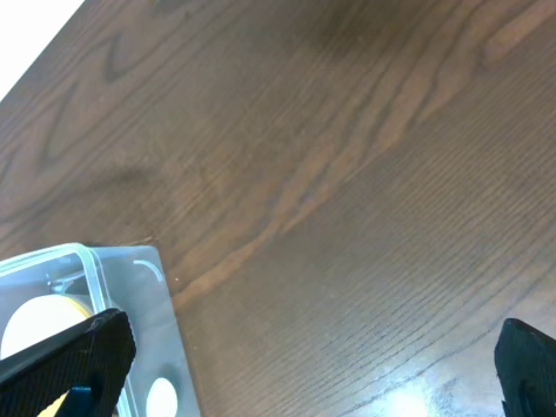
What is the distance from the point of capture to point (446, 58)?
29.6 centimetres

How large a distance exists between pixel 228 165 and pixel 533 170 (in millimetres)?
259

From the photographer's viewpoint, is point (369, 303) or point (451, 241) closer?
point (451, 241)

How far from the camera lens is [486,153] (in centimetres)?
28.5

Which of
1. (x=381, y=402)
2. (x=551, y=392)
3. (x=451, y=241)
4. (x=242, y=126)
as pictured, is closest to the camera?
(x=551, y=392)

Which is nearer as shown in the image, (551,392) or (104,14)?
(551,392)

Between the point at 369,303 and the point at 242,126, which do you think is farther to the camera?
the point at 242,126

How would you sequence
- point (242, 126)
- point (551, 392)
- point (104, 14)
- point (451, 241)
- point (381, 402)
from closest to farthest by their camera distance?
1. point (551, 392)
2. point (451, 241)
3. point (381, 402)
4. point (242, 126)
5. point (104, 14)

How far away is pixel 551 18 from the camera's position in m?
0.268

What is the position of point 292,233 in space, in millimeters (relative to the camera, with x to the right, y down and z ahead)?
(14, 22, 346)

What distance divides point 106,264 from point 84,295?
0.084 meters

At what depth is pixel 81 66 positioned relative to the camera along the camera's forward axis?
0.437m

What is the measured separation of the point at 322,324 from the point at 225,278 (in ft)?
0.337

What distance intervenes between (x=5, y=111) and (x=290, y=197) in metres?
0.379

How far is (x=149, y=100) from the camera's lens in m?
0.403

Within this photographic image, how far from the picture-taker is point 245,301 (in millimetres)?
364

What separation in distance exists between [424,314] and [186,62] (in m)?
0.325

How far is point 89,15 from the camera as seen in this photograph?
17.02 inches

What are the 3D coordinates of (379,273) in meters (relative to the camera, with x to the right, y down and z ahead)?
(0.086, 0.055, 0.317)

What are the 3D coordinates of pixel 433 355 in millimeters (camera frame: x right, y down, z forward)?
(127, 120, 301)

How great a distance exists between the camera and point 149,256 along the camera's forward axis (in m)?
0.388

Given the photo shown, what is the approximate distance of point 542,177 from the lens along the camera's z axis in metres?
0.271

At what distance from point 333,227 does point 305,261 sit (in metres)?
0.040
